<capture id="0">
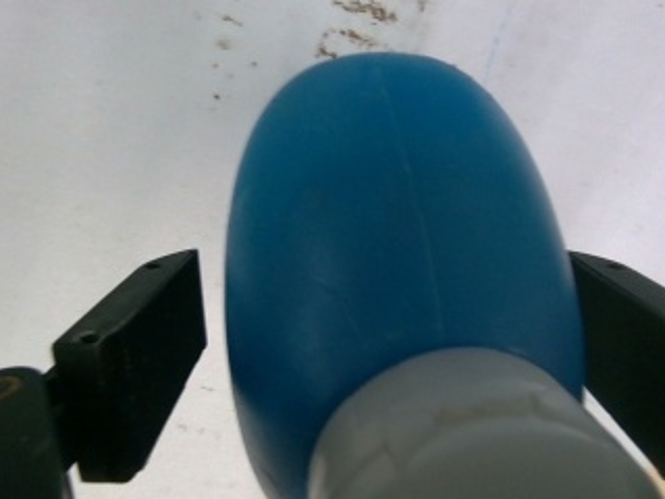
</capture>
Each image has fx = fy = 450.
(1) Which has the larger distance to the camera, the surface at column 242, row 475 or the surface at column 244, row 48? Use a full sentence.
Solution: Looking at the surface at column 242, row 475 and the surface at column 244, row 48, the one further back is the surface at column 242, row 475.
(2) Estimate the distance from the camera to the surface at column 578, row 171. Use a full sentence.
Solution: The z-distance from the camera to the surface at column 578, row 171 is 22.6 centimeters.
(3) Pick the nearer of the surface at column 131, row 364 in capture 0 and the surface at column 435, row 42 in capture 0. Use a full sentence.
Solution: Of the surface at column 131, row 364 in capture 0 and the surface at column 435, row 42 in capture 0, the camera is closer to the surface at column 131, row 364 in capture 0.
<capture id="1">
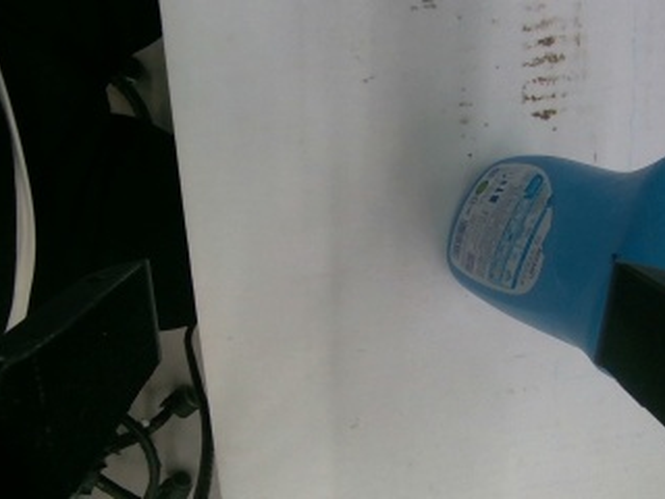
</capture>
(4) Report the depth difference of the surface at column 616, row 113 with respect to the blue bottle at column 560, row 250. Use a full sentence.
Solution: In this image, the surface at column 616, row 113 is behind the blue bottle at column 560, row 250 by roughly 11.7 centimeters.
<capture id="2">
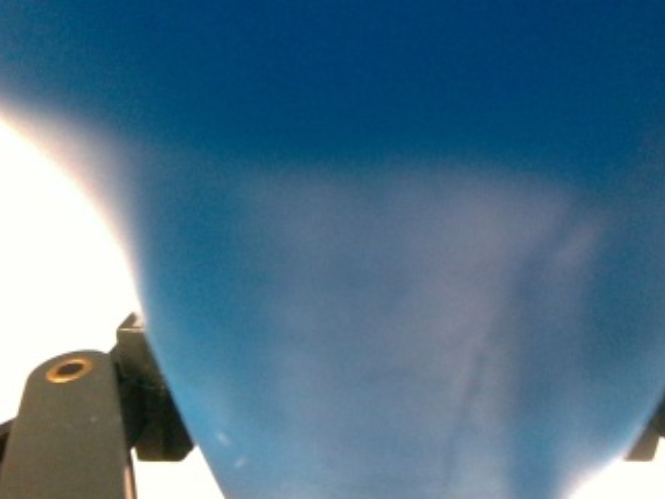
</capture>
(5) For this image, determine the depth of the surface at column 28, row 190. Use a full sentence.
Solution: The range from the camera to the surface at column 28, row 190 is 26.3 centimeters.
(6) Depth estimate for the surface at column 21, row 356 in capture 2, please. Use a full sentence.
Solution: The surface at column 21, row 356 in capture 2 sits 18.3 centimeters from the camera.
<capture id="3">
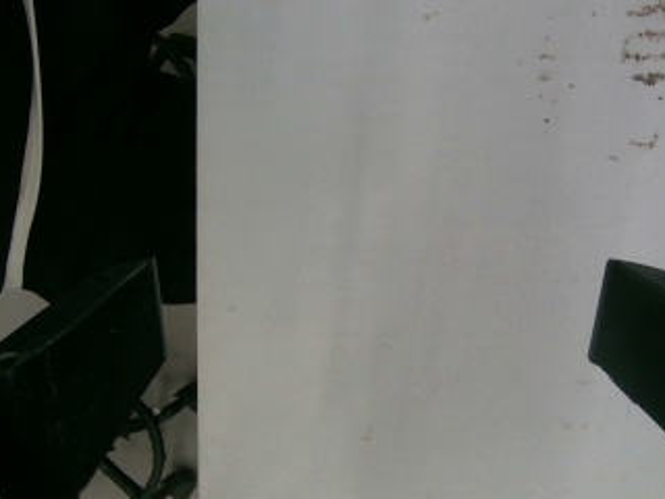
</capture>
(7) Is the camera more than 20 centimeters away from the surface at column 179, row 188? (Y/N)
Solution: Y.
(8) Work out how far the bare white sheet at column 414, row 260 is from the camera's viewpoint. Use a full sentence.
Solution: From where the picture was taken, the bare white sheet at column 414, row 260 is about 24.9 centimeters away.
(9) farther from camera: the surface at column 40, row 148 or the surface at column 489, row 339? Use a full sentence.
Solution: Between the surface at column 40, row 148 and the surface at column 489, row 339, the greater distance from the camera belongs to the surface at column 40, row 148.
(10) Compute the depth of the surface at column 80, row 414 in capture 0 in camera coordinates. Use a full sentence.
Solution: Looking through the camera, the surface at column 80, row 414 in capture 0 is about 6.7 centimeters away.
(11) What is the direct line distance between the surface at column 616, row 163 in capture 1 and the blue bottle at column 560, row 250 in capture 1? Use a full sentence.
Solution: The straight-line distance between the surface at column 616, row 163 in capture 1 and the blue bottle at column 560, row 250 in capture 1 is 17.0 centimeters.
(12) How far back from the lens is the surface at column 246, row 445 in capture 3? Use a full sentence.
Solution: The distance between the lens and the surface at column 246, row 445 in capture 3 is 26.6 centimeters.
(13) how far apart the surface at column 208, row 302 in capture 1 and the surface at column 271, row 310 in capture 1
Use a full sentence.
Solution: The real-world distance between the surface at column 208, row 302 in capture 1 and the surface at column 271, row 310 in capture 1 is approximately 4.1 centimeters.
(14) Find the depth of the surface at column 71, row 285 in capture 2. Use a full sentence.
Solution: Measured from the camera, the surface at column 71, row 285 in capture 2 is 20.8 centimeters away.
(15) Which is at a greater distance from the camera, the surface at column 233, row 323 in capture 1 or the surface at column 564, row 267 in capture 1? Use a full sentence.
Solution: Of the surface at column 233, row 323 in capture 1 and the surface at column 564, row 267 in capture 1, the one farther from the camera is the surface at column 233, row 323 in capture 1.
